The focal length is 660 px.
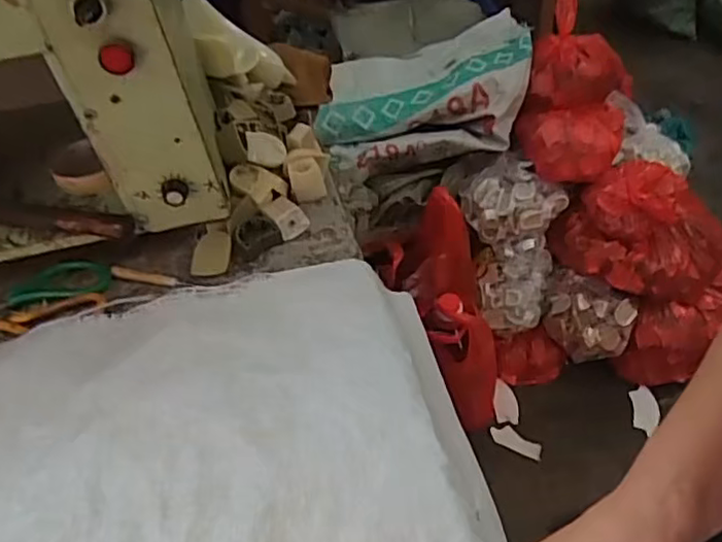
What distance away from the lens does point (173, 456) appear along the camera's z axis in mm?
598

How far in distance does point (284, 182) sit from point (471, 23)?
0.780 m

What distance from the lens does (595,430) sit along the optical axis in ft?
4.395

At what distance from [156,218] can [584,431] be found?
0.993m

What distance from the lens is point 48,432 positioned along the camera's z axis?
2.089ft

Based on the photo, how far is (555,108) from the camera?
130.4cm

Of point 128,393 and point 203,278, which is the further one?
point 203,278

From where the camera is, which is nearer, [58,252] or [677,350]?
[58,252]

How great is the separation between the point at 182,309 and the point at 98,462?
0.542 ft

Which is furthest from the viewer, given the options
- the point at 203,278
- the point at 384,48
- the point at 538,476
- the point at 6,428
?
the point at 384,48

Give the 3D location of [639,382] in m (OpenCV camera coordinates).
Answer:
(0.615, 0.246, 1.392)

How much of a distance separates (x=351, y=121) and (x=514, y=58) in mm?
356

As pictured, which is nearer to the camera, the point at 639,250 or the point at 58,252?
the point at 58,252

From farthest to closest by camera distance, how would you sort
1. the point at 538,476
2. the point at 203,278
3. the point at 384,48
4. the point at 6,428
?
the point at 384,48 > the point at 538,476 > the point at 203,278 > the point at 6,428

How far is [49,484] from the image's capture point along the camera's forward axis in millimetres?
599

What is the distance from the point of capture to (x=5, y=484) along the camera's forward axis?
607 mm

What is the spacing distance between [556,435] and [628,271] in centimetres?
37.3

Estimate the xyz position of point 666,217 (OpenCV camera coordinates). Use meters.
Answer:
(0.613, -0.107, 1.265)

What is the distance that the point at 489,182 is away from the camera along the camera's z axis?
1.371 meters

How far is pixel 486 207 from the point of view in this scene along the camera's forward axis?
1.328 meters

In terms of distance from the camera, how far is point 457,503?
55.0cm

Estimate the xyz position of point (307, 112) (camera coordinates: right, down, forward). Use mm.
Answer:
(-71, -223, 964)

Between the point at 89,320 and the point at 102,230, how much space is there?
95mm
